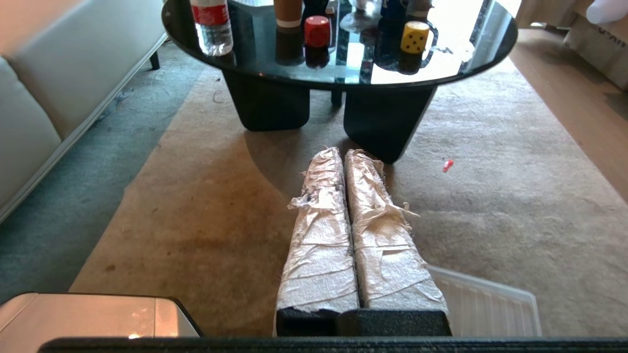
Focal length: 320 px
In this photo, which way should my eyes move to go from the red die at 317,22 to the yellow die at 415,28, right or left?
Right
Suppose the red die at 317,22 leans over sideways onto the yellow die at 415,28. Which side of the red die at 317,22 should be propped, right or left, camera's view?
Right
